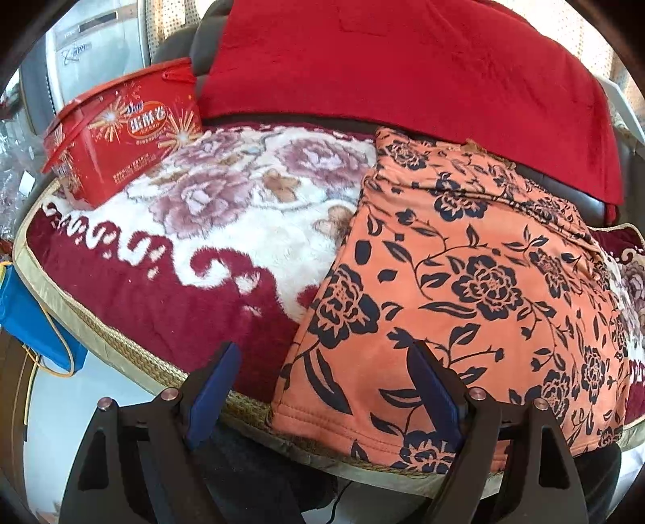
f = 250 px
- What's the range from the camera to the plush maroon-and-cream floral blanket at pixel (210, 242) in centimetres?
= 23.8
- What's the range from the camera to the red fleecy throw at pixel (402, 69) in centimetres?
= 35.4
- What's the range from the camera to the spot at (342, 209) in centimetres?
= 27.7
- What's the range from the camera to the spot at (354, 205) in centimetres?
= 28.4
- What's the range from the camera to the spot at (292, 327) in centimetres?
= 19.7
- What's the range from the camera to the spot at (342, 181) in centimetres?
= 31.0
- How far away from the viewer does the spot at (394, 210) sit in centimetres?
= 28.2
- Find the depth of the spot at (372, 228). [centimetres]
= 25.8
